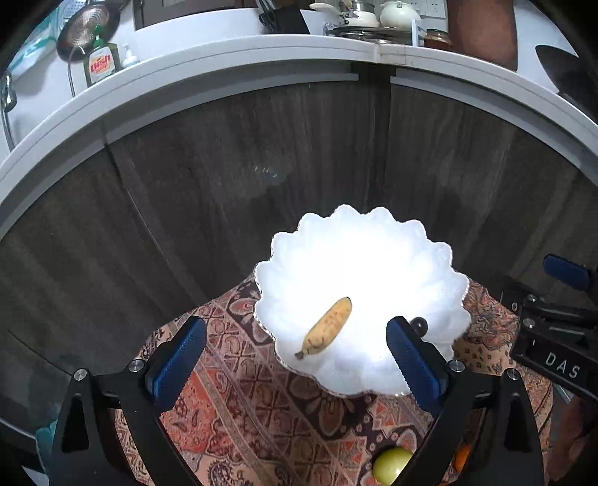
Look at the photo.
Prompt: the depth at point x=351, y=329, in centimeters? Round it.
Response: 29 cm.

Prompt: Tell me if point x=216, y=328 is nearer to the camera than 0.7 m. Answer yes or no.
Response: Yes.

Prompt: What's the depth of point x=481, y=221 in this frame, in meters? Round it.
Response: 0.29 m.

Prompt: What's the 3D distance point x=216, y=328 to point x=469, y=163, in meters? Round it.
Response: 0.46 m.

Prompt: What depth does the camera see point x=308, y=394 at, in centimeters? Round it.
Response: 24 cm.

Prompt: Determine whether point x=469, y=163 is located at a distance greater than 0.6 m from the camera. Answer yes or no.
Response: No.

